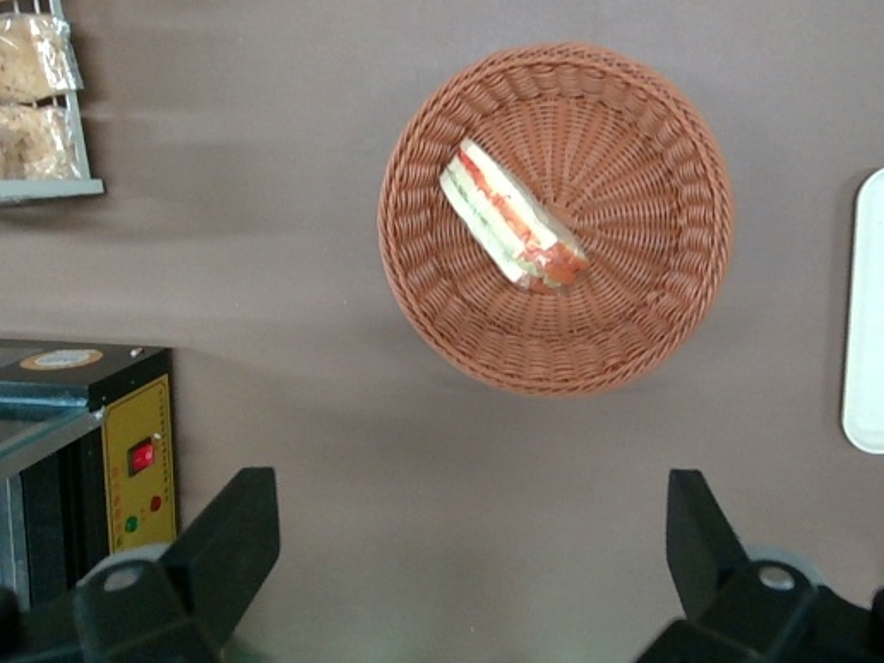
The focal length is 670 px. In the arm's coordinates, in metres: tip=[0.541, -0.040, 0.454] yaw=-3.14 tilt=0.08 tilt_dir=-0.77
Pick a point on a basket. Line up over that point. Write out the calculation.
Basket: pixel (660, 122)
Spot straight below the gripper: (537, 267)
Offset right in the picture ≈ 0.104 m
Offset up in the picture ≈ 0.126 m
Picture right, in the arm's axes = (cos(yaw), sin(yaw)) = (cos(-3.14), sin(-3.14)) = (-1.000, -0.002)
Picture up, in the arm's axes = (-sin(yaw), cos(yaw)) = (0.002, -1.000)
Move = offset right · picture right + offset up · picture up = 0.104 · (-1.000, -0.002) + 0.126 · (0.002, -1.000) = (-0.104, -0.126) m
New position = tip + move = (0.541, -0.040) + (-0.104, -0.126) = (0.437, -0.166) m
Length of the move = √((-0.104)² + (-0.126)²) = 0.163 m
Lined up before the move (within 0.02 m)? 0.163 ≥ 0.02, so no
